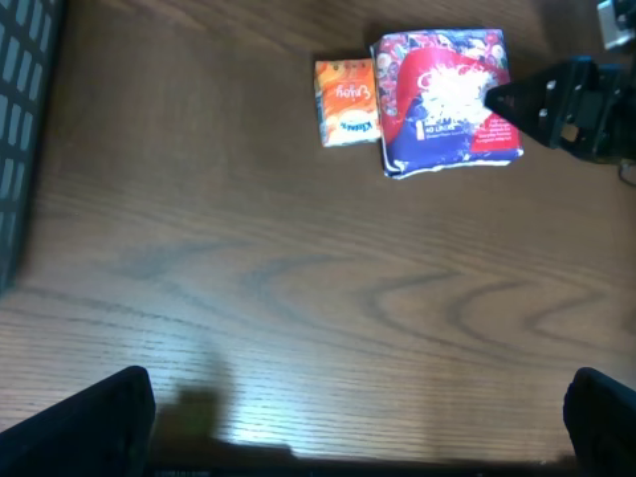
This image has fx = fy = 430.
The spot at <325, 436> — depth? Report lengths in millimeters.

The camera is 424 millimeters from the spot at <325, 436>.

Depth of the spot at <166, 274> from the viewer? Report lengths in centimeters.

Looks like 40 centimeters.

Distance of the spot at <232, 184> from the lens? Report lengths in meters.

About 0.41 meters.

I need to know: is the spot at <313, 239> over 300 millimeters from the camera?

yes

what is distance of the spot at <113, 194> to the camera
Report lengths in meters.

About 0.39 meters.

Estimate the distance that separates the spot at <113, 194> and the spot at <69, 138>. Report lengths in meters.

About 0.06 meters apart.

